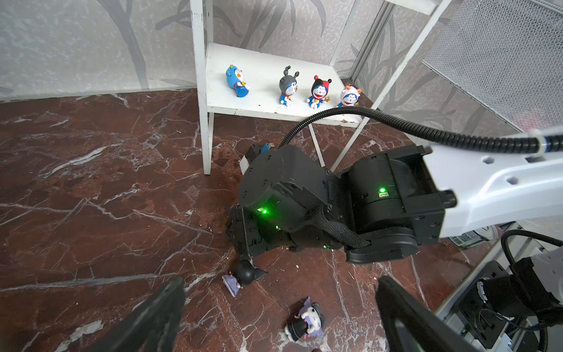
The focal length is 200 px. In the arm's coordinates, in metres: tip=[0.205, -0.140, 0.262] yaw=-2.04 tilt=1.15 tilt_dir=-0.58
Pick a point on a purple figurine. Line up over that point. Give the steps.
Purple figurine: pixel (308, 323)
Spot straight below the gripper: (236, 327)
Error right in the image ≈ 0.100 m
Error up in the image ≈ 0.002 m
Image right, in the arm's axes = (cos(yaw), sin(yaw)) = (cos(-2.04), sin(-2.04)) = (-0.452, -0.892)
Image up, in the arm's axes = (-sin(yaw), cos(yaw)) = (0.892, -0.452)
Move = error right × image right + error up × image up = 0.100 × (-0.452, -0.892) + 0.002 × (0.892, -0.452) = (-0.043, -0.090) m
Goal = tip + move = (0.205, -0.140) + (-0.043, -0.090) = (0.162, -0.230) m
Distance to move = √((-0.043)² + (-0.090)²) = 0.100 m
Already lined up (within 0.02 m)? 0.100 ≥ 0.02, so no
